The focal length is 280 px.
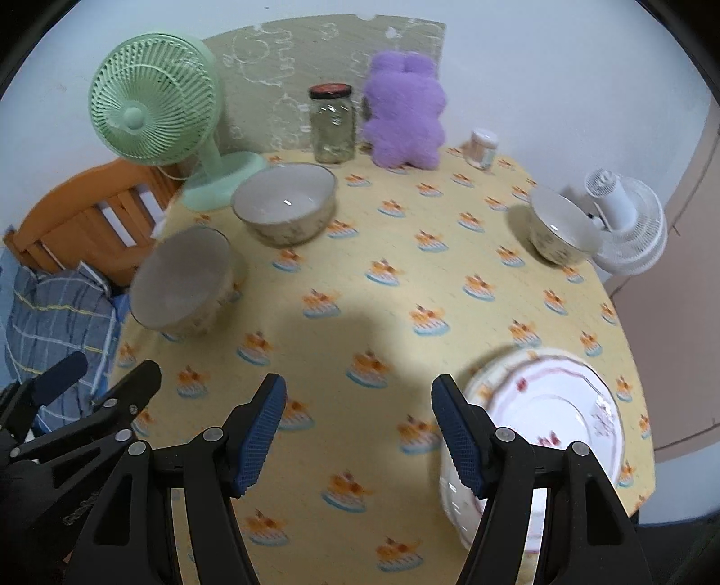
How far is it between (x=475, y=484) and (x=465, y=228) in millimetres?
350

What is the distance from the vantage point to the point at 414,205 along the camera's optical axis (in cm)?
37.5

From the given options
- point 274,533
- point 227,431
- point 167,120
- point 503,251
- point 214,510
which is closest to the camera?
point 214,510

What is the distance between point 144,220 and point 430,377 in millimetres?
726

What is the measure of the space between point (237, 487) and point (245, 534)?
0.198 m

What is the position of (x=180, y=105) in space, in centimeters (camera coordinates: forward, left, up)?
(20.1, 20.1, 23.0)

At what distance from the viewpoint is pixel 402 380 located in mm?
247

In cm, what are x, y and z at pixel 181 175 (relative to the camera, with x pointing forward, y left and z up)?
(47.4, 39.3, 29.6)

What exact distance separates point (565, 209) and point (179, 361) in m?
0.545

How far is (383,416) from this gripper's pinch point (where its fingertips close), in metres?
0.119

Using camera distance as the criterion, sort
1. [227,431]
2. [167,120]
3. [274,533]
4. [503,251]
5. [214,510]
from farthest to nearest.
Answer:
[503,251] → [167,120] → [274,533] → [227,431] → [214,510]

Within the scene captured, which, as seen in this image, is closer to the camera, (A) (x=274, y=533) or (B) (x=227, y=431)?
(B) (x=227, y=431)

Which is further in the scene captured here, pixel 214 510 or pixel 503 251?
pixel 503 251

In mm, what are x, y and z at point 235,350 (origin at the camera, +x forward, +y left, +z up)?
(262, 125, -43)

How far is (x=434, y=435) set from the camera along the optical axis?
219 mm

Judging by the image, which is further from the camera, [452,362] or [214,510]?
[452,362]

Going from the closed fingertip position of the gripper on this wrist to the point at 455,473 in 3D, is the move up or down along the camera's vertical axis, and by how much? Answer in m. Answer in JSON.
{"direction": "down", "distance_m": 0.085}

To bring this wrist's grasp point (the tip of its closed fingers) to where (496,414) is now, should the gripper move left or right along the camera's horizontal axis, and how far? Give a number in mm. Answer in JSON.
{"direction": "right", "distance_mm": 104}

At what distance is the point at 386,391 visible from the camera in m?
0.242

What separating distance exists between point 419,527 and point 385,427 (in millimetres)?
98

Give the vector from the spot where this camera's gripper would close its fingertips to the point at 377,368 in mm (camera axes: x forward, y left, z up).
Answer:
(124, -17, -19)

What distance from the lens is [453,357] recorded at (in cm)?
25.7

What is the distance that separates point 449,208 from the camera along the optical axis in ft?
1.225

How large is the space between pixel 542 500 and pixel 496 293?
0.234m

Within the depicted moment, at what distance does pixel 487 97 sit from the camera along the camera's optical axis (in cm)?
38.8

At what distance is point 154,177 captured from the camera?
42.4 centimetres

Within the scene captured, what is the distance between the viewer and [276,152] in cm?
46.6
